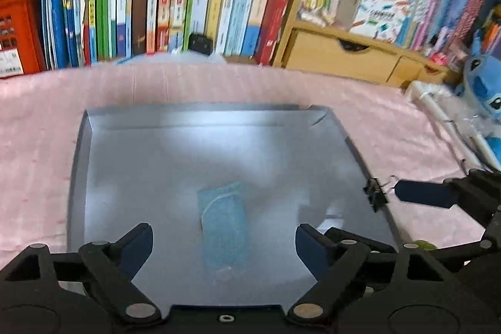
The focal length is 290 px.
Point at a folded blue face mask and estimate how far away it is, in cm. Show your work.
Location: (224, 224)
Edge pixels: (201, 229), (247, 225)
Size in pixels = √((247 - 201)² + (229 - 225)²) = 46 px
True size ≈ 4.1 cm
Distance = focal length · true size / size in pixels = 290 · 4.1 / 46 = 25.8 cm
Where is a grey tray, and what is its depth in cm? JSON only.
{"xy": [121, 186], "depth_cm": 25.2}
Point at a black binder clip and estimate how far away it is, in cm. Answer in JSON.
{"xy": [375, 190], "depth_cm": 26.6}
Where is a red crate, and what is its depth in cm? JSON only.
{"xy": [2, 33], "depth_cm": 26.6}
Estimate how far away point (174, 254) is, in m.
0.223
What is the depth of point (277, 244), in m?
0.243
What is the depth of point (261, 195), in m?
0.274
